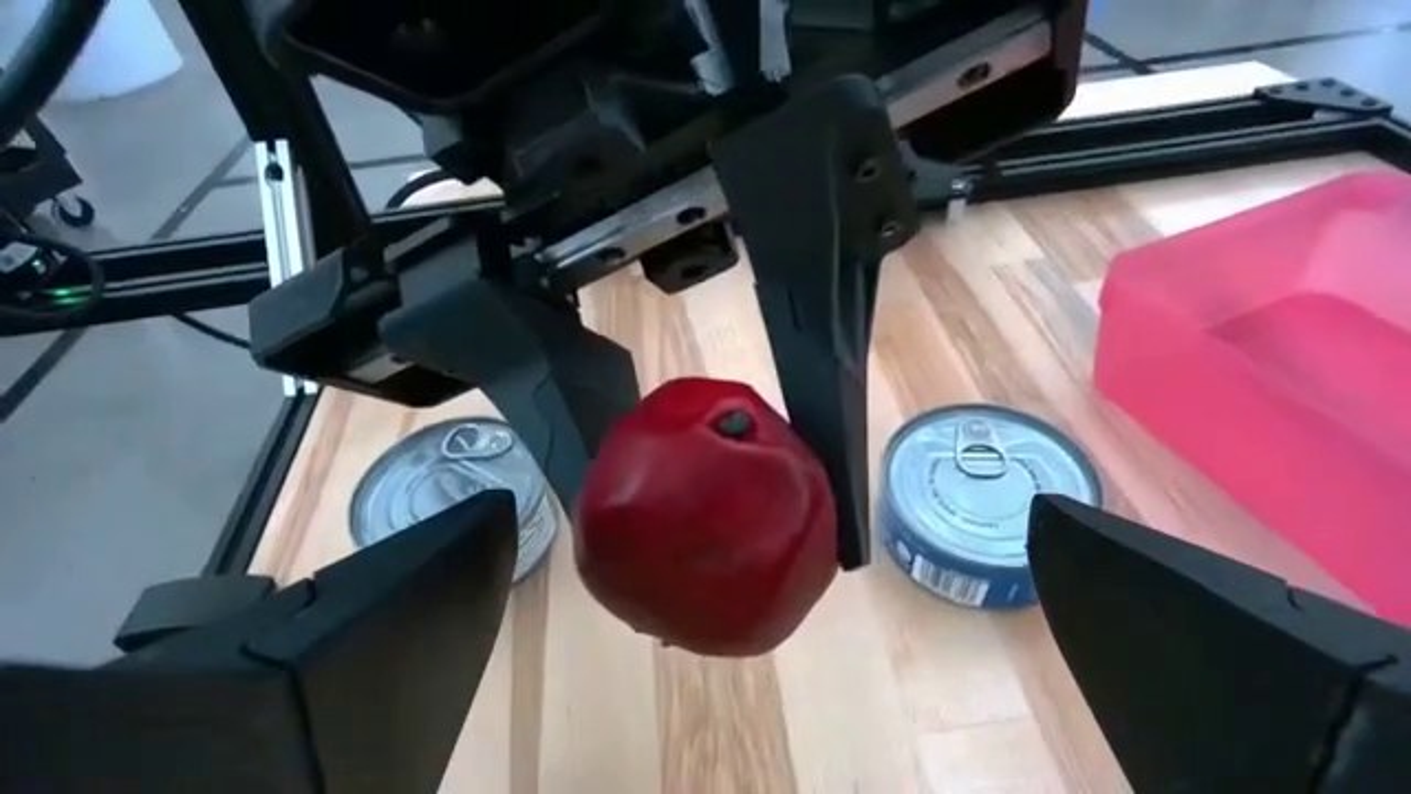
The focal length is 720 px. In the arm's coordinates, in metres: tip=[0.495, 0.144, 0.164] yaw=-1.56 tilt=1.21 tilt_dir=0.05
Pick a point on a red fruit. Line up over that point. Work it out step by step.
Red fruit: pixel (706, 543)
Going straight down, the gripper lands at: (776, 521)
Offset right in the picture ≈ -0.010 m
Offset up in the picture ≈ -0.007 m
Picture right, in the arm's axes = (cos(yaw), sin(yaw)) = (cos(-1.56), sin(-1.56)) = (0.011, -1.000)
Picture up, in the arm's axes = (-sin(yaw), cos(yaw)) = (1.000, 0.011)
Move = offset right × picture right + offset up × picture up = -0.010 × (0.011, -1.000) + (-0.007) × (1.000, 0.011) = (-0.007, 0.010) m
New position = tip + move = (0.495, 0.144) + (-0.007, 0.010) = (0.488, 0.154) m
Length of the move = √((-0.007)² + 0.010²) = 0.012 m
Lined up before moving (within 0.02 m)? 0.012 < 0.02, so yes
